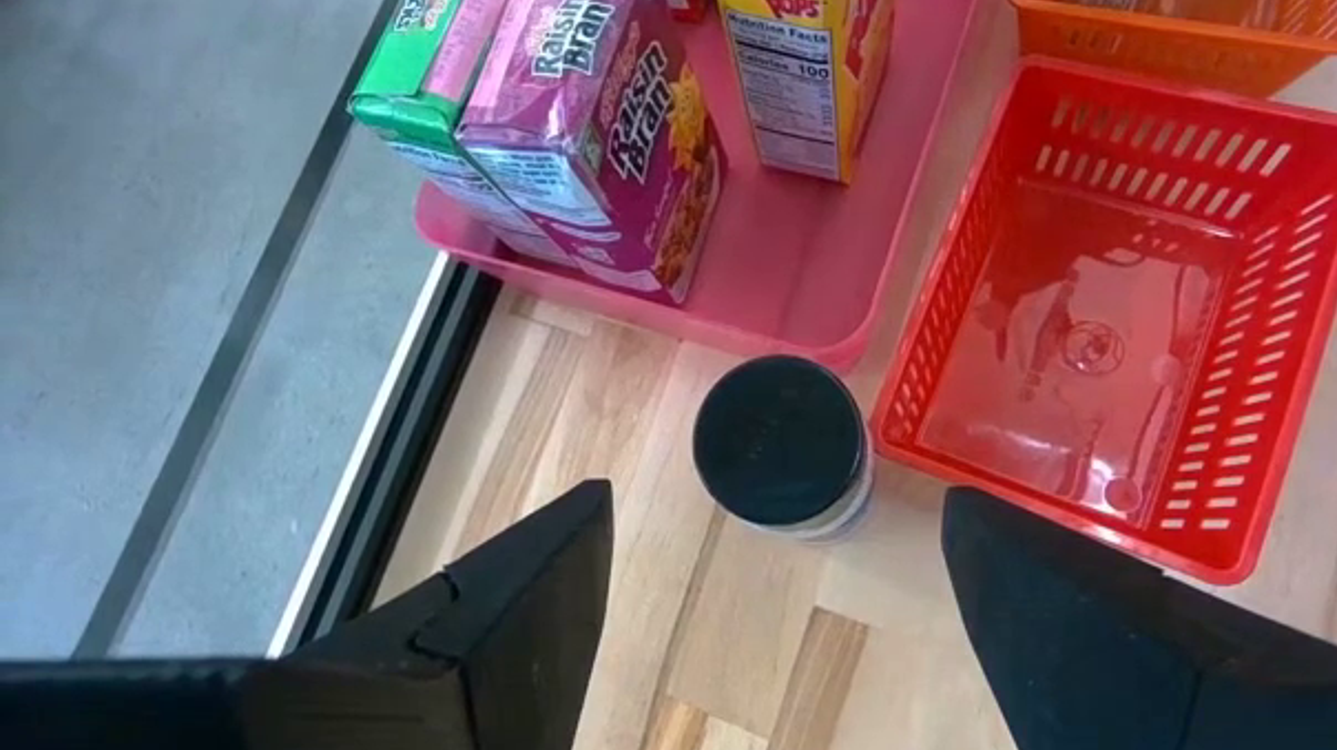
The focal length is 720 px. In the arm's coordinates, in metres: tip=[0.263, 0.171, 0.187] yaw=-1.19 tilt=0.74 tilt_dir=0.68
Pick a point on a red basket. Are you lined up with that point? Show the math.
Red basket: pixel (1240, 339)
Spot straight below the gripper: (867, 593)
Offset right in the image ≈ 0.135 m
Offset up in the image ≈ 0.079 m
Image right, in the arm's axes = (cos(yaw), sin(yaw)) = (cos(-1.19), sin(-1.19)) = (0.372, -0.928)
Image up, in the arm's axes = (-sin(yaw), cos(yaw)) = (0.928, 0.372)
Move = offset right · image right + offset up · image up = 0.135 · (0.372, -0.928) + 0.079 · (0.928, 0.372) = (0.124, -0.096) m
New position = tip + move = (0.263, 0.171) + (0.124, -0.096) = (0.387, 0.075) m
Distance to move = √(0.124² + (-0.096)²) = 0.157 m
Lined up (within 0.02 m)? 0.157 ≥ 0.02, so no
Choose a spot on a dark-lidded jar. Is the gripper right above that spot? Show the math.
Dark-lidded jar: pixel (780, 445)
Spot straight below the gripper: (867, 593)
Offset right in the image ≈ -0.012 m
Offset up in the image ≈ 0.030 m
Image right, in the arm's axes = (cos(yaw), sin(yaw)) = (cos(-1.19), sin(-1.19)) = (0.372, -0.928)
Image up, in the arm's axes = (-sin(yaw), cos(yaw)) = (0.928, 0.372)
Move = offset right · image right + offset up · image up = -0.012 · (0.372, -0.928) + 0.030 · (0.928, 0.372) = (0.023, 0.022) m
New position = tip + move = (0.263, 0.171) + (0.023, 0.022) = (0.286, 0.193) m
Distance to move = √(0.023² + 0.022²) = 0.032 m
Lined up (within 0.02 m)? 0.032 ≥ 0.02, so no
